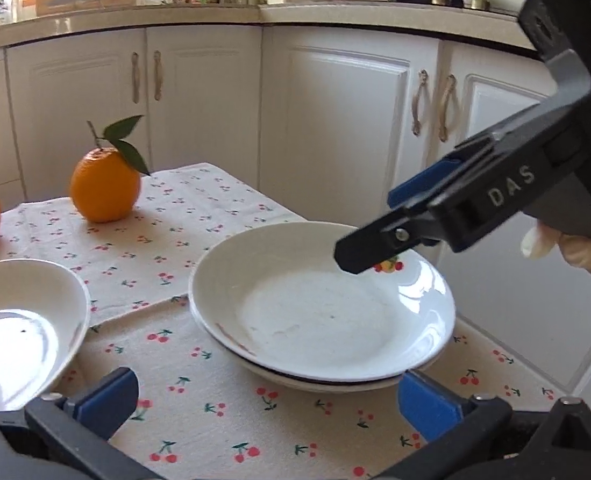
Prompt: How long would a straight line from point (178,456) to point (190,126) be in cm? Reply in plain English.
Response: approx 107.6 cm

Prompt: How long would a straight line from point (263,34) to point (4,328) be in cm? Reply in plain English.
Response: approx 113.7 cm

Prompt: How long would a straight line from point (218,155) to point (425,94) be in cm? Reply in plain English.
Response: approx 69.2 cm

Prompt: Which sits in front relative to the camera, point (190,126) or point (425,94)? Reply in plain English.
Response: Point (425,94) sits closer.

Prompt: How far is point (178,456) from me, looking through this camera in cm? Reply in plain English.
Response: Estimated at 18.0 cm.

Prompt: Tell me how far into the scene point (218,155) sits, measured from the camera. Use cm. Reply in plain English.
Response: 123.1 cm from the camera.

